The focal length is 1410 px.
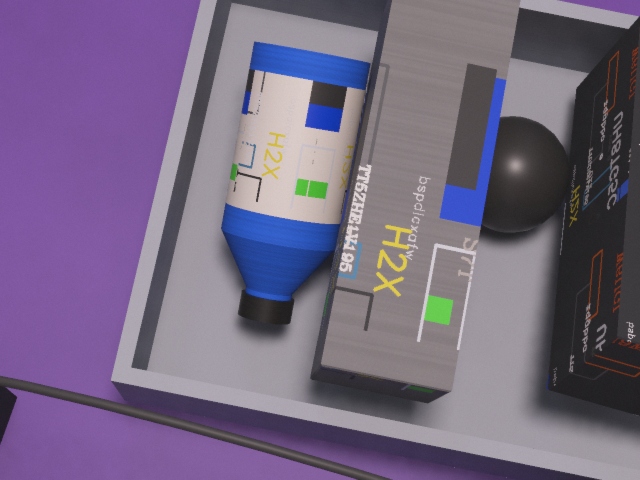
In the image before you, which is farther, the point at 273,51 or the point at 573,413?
the point at 573,413

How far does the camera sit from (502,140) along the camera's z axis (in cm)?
78.2

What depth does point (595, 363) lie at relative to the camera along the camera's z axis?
70.3 centimetres

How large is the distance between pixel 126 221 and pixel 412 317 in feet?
0.70

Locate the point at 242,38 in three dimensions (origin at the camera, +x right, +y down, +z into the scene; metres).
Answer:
(-0.047, -0.123, 0.859)

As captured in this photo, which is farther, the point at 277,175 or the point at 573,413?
the point at 573,413

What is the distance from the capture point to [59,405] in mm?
802

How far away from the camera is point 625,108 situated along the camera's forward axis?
748mm

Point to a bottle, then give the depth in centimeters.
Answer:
(290, 171), 74.6 centimeters

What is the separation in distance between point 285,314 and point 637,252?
0.645 feet

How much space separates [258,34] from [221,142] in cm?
7.3

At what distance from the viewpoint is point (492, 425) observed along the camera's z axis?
805 millimetres

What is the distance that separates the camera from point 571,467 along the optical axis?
0.73 m

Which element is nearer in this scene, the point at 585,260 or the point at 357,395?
the point at 585,260

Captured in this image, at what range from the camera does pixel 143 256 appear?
749 millimetres

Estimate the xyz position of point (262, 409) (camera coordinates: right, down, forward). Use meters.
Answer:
(-0.030, 0.088, 0.731)

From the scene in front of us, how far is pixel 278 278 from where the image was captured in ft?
2.51

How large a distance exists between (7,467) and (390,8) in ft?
1.09
